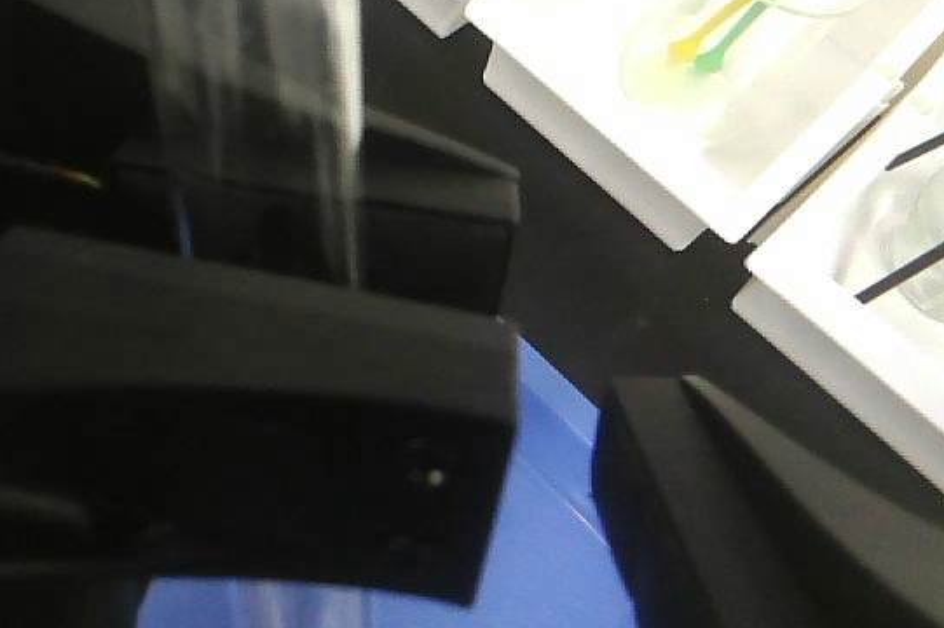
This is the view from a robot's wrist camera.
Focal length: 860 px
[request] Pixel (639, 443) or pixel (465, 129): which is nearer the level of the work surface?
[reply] Pixel (465, 129).
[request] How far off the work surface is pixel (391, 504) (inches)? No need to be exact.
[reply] 11 inches.
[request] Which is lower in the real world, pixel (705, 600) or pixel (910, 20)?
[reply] Pixel (910, 20).
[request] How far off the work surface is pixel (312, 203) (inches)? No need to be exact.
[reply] 10 inches.
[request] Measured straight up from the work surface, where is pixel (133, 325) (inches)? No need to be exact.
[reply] 11 inches.
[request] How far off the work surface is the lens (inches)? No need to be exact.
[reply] 13 inches.
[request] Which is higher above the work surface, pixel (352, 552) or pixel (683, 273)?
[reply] Pixel (352, 552).
